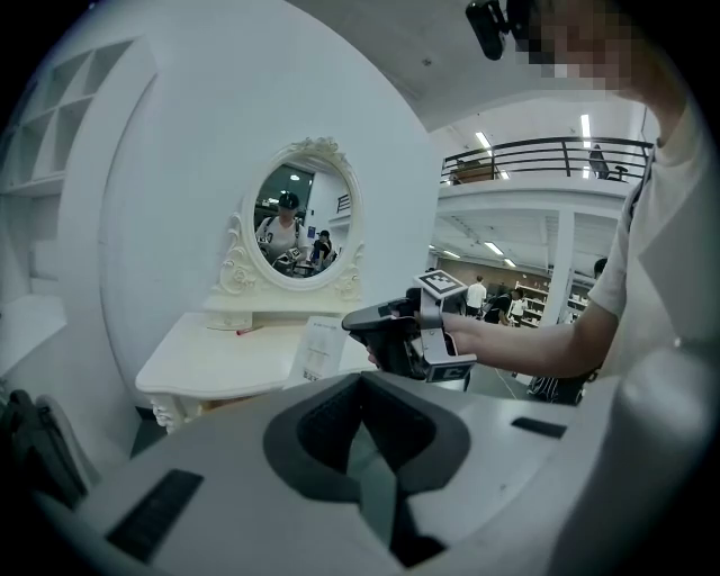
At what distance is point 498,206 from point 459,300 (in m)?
3.081

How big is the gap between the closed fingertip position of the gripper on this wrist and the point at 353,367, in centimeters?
44.2

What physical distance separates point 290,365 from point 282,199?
0.659 m

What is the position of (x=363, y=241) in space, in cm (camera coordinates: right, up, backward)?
(3.5, 24.5, -86.2)

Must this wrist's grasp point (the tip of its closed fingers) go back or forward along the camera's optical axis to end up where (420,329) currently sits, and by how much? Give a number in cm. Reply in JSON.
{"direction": "forward", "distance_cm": 10.1}

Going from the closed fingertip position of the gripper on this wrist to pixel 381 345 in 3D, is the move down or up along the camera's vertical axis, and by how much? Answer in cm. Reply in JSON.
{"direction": "down", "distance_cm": 3.1}

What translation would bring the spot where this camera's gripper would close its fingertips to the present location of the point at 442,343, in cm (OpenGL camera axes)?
(9.4, -1.3, -7.6)

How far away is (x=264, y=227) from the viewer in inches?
25.53

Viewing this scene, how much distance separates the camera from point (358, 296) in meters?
0.913

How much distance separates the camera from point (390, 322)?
228mm

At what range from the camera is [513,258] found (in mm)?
4159

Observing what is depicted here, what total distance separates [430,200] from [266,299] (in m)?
1.213

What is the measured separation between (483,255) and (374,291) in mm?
5439

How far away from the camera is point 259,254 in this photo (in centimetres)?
62.8

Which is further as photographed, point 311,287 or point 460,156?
point 460,156

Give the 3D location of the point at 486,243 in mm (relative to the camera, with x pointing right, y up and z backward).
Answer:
(3400, 1185, -3777)

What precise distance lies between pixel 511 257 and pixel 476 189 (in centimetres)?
341.0

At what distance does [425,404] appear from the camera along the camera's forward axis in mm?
65

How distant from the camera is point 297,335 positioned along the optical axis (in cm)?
63.2

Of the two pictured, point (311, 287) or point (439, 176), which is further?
point (439, 176)

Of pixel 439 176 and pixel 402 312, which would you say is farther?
pixel 439 176

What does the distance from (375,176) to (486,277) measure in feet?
19.030

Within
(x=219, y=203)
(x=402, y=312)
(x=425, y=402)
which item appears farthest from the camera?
(x=219, y=203)

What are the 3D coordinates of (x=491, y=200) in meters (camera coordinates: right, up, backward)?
(2.187, 1.437, -2.179)

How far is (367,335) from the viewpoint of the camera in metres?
0.245

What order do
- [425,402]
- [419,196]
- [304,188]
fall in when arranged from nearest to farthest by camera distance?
[425,402] < [304,188] < [419,196]

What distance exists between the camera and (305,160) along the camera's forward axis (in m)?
0.641
